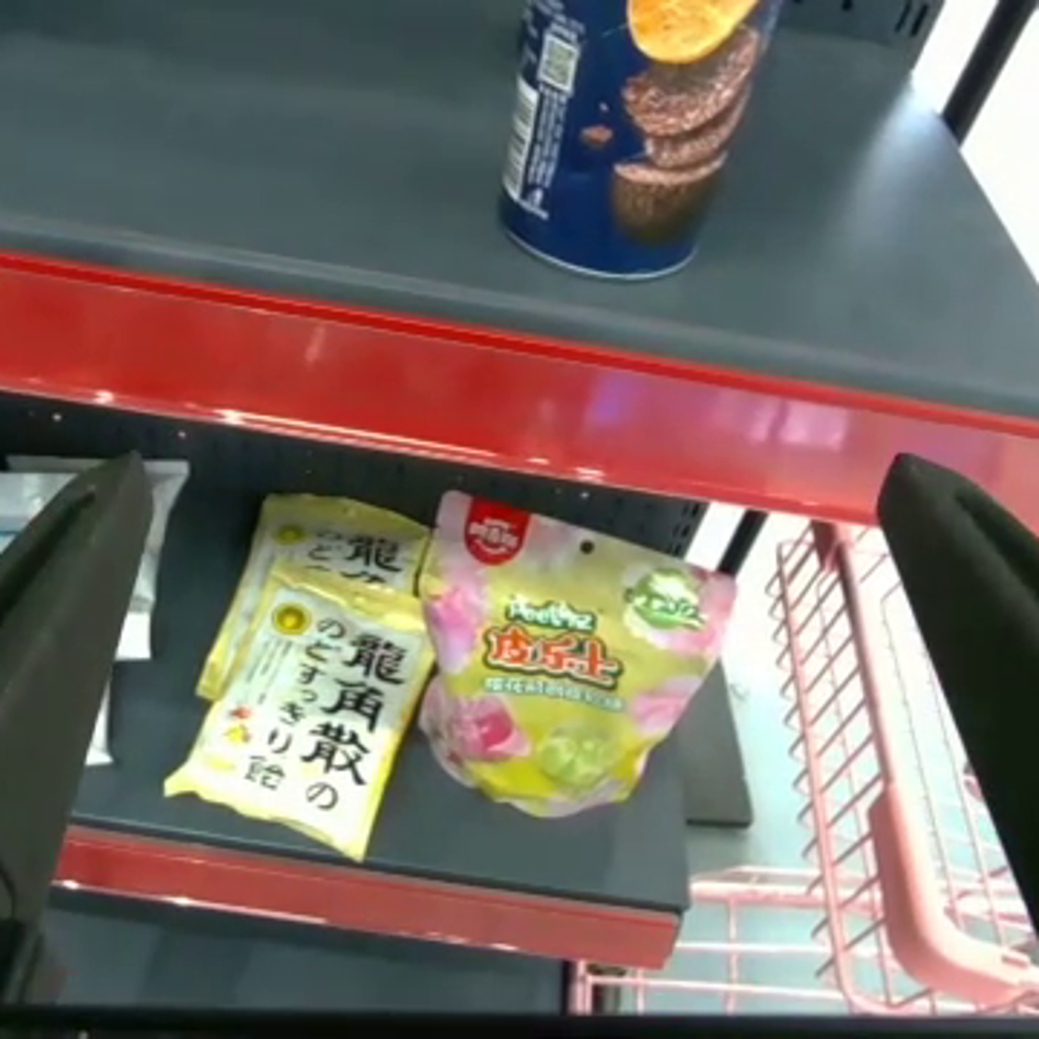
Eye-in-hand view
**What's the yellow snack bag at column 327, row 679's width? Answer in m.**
0.119m

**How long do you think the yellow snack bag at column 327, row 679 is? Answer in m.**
0.175m

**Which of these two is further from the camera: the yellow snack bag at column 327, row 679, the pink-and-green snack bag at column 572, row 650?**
the yellow snack bag

